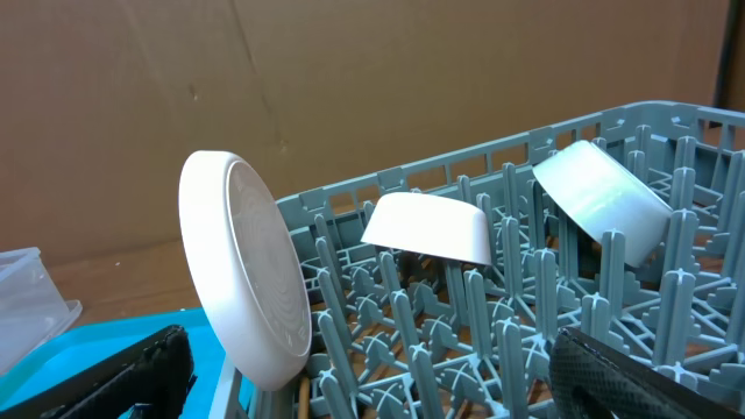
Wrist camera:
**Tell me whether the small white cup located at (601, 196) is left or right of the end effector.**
Right.

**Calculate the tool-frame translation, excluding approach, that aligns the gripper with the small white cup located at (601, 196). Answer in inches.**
Right 6.7 inches; down 1.4 inches.

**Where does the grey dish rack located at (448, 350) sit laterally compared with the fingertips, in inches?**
Right 2.5 inches.

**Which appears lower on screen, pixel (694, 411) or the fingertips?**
Pixel (694, 411).

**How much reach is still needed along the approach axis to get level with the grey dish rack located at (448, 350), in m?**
0.161 meters.

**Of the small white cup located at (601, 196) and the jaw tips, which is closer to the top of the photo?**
The small white cup located at (601, 196).

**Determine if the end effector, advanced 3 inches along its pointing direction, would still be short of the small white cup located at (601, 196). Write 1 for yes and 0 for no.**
1

